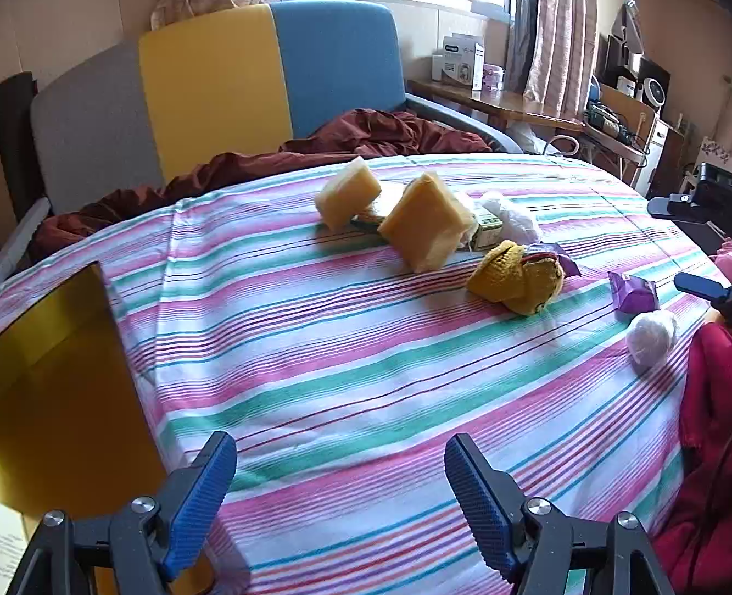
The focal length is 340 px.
* **the point at [546, 387] depth estimate:** 0.213 m
* **the point at [169, 243]–the point at [293, 205] distance:** 0.150 m
* **range to the point at [183, 354]:** 0.226 m
